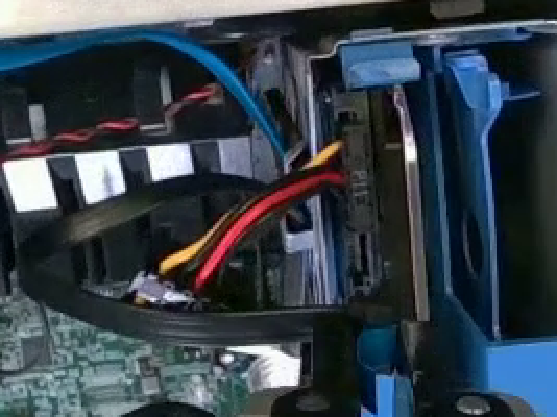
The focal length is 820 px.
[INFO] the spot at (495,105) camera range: 192 mm
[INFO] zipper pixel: not visible
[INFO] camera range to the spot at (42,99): 232 mm
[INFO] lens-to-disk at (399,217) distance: 198 mm
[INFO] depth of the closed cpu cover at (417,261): not in frame
